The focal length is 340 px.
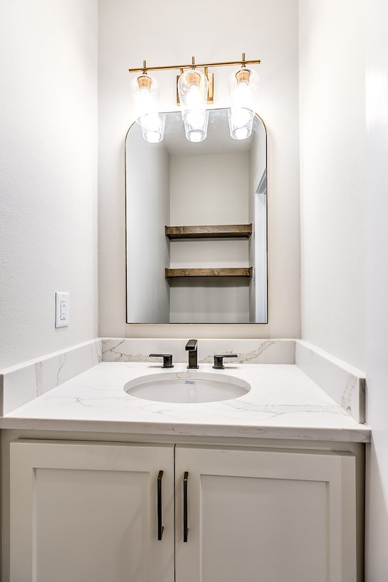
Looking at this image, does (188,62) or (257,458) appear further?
(188,62)

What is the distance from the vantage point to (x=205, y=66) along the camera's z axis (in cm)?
139

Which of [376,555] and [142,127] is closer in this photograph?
[376,555]

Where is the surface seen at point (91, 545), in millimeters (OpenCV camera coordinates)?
(-242, 601, 800)

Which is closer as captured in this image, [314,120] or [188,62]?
[314,120]

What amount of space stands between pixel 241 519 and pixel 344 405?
0.36m

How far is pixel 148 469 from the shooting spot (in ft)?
2.60

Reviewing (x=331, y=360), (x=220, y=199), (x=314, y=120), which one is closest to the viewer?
(x=331, y=360)

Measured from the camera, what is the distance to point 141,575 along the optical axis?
80 centimetres

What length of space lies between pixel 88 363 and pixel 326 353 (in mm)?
858

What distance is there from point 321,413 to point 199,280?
751 mm

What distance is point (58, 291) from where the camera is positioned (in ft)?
3.68

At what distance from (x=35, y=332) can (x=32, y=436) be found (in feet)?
0.94

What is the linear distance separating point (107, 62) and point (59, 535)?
5.66 feet

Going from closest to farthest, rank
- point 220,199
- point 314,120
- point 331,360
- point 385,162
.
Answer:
1. point 385,162
2. point 331,360
3. point 314,120
4. point 220,199

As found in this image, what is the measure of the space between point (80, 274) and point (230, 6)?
129 cm

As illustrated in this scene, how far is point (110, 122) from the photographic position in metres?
1.49

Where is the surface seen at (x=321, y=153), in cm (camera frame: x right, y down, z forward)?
(41, -45, 111)

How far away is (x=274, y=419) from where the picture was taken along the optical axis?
2.61 feet

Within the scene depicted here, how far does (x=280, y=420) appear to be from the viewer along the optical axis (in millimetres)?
792

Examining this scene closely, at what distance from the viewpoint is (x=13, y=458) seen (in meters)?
0.81

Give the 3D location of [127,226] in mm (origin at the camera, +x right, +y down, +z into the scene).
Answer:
(-291, -281, 1475)

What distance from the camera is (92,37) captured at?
1432 millimetres
